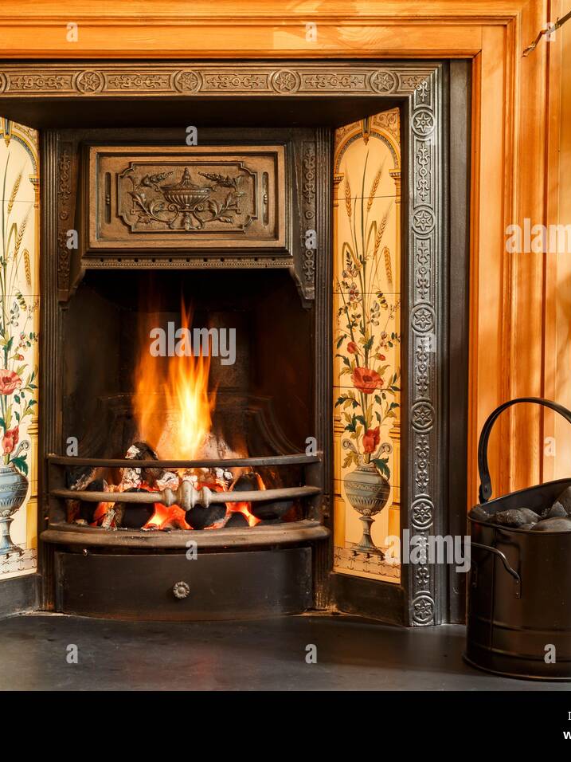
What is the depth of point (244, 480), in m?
2.867
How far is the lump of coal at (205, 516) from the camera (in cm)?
279.3
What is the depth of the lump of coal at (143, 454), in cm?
292.4
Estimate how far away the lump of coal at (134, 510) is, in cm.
279.7
